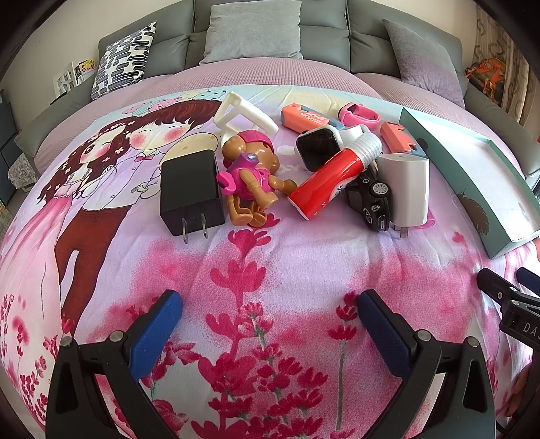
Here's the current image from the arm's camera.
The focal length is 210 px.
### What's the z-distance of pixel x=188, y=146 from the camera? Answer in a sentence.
Pixel x=188, y=146 sits 7.7 inches from the camera.

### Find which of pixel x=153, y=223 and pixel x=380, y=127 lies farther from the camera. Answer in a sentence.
Checking pixel x=153, y=223 against pixel x=380, y=127, the farther from the camera turns out to be pixel x=380, y=127.

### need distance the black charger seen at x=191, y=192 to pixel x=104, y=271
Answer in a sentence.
The distance separating the black charger seen at x=191, y=192 and pixel x=104, y=271 is roughly 3.4 inches.

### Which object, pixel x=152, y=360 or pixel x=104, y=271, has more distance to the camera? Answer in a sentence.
Comparing pixel x=104, y=271 and pixel x=152, y=360, the more distant object is pixel x=104, y=271.

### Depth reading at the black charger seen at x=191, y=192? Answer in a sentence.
The depth of the black charger seen at x=191, y=192 is 4.6 inches.

